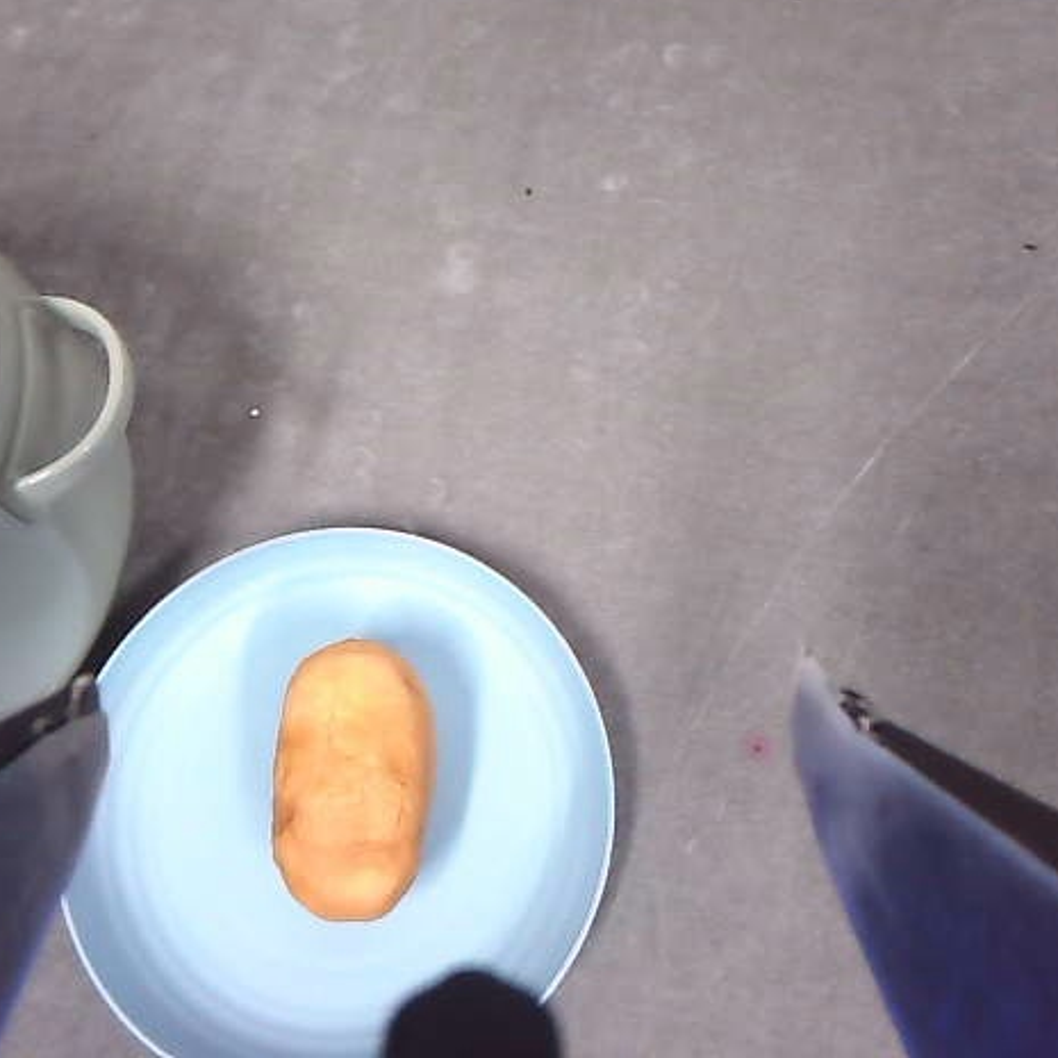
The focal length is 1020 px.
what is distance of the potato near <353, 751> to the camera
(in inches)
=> Along the camera's viewing axis, the potato near <353, 751> is 13.3 in out.
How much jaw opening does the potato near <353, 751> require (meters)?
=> The true width of the potato near <353, 751> is 0.051 m.
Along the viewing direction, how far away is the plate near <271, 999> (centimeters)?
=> The plate near <271, 999> sits 36.1 cm from the camera.
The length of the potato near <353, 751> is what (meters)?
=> The longest visible dimension of the potato near <353, 751> is 0.091 m.
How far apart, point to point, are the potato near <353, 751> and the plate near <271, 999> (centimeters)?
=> The segment joining the potato near <353, 751> and the plate near <271, 999> has a length of 9.9 cm.
